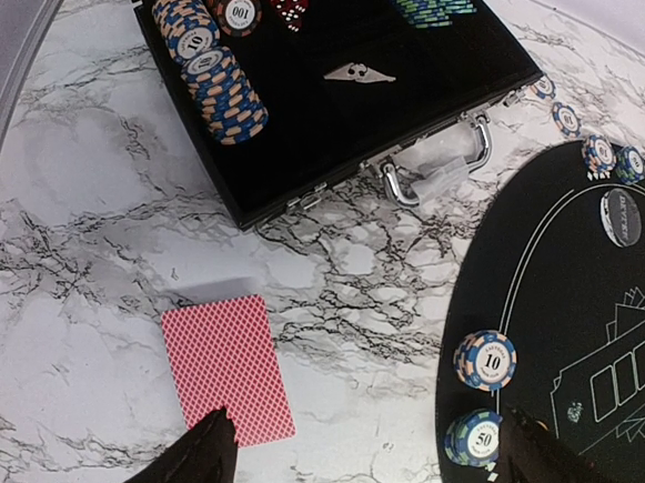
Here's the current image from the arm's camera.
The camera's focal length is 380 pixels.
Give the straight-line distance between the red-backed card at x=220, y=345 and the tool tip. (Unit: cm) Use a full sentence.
From the end effector fingertips to the red-backed card at x=220, y=345 it is 13.6 centimeters.
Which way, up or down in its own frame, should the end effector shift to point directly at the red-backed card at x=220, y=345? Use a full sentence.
For pointing at the red-backed card at x=220, y=345, the required vertical shift in gripper coordinates is down.
